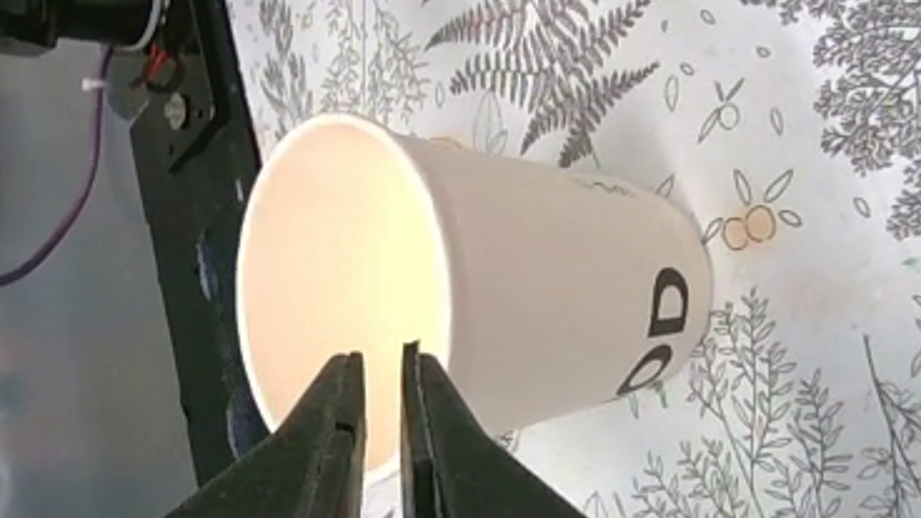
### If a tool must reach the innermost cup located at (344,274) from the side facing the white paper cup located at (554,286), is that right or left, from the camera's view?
right

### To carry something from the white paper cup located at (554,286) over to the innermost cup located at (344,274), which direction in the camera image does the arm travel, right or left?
left

